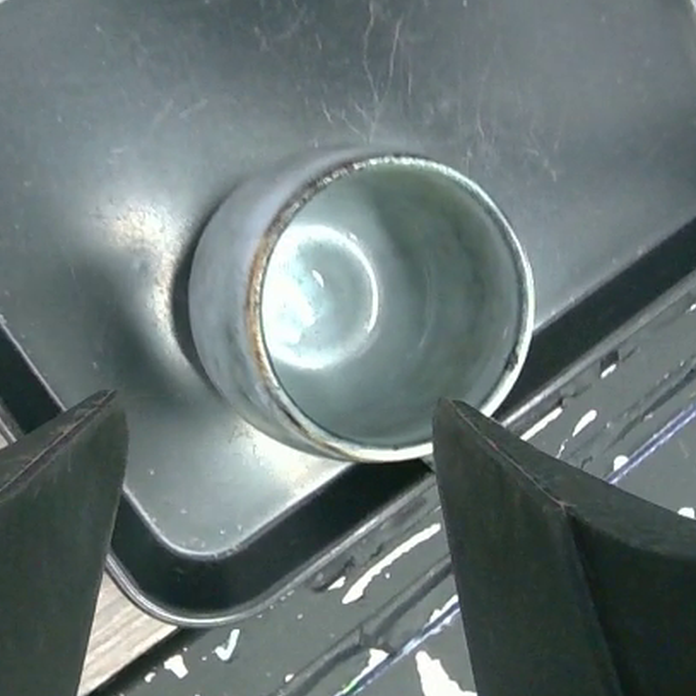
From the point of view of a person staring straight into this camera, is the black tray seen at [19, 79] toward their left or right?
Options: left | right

right

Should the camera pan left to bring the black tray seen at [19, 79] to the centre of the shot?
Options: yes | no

yes

